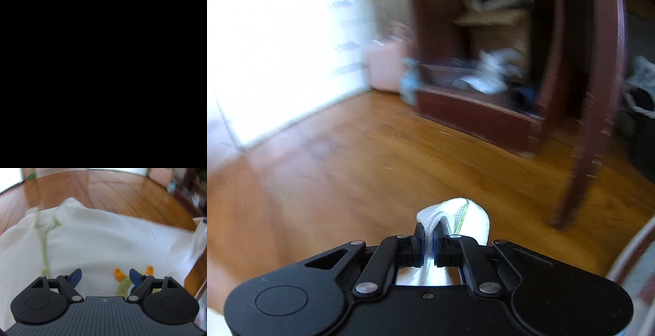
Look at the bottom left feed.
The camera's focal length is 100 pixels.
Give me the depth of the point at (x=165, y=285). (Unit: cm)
It's roughly 7.4 centimeters from the lens.

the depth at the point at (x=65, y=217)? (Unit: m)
It's 0.226 meters away.

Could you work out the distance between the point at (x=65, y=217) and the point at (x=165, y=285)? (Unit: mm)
Best guess: 256 millimeters.

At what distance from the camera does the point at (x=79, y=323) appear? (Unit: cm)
Around 4.2 centimeters.

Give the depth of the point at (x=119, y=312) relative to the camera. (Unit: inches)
It's about 2.0 inches away.

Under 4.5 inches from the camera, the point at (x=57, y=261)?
no

